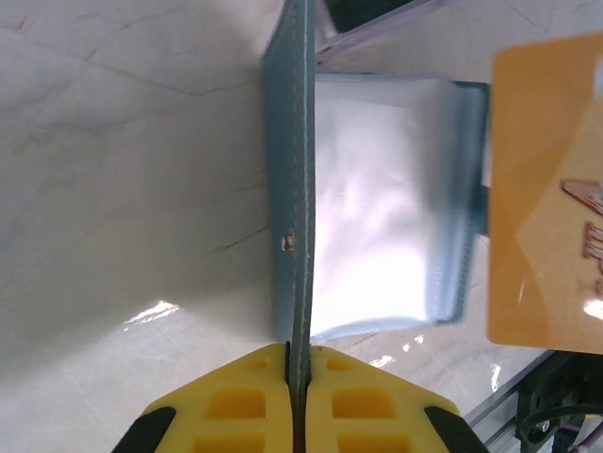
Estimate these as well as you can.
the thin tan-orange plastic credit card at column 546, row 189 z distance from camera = 10 centimeters.
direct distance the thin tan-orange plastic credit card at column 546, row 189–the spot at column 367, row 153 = 6 centimeters.
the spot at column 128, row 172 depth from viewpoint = 11 centimeters.
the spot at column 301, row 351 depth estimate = 7 centimeters.
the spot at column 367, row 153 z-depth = 13 centimeters.
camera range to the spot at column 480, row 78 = 18 centimeters.
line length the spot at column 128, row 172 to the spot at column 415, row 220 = 10 centimeters.
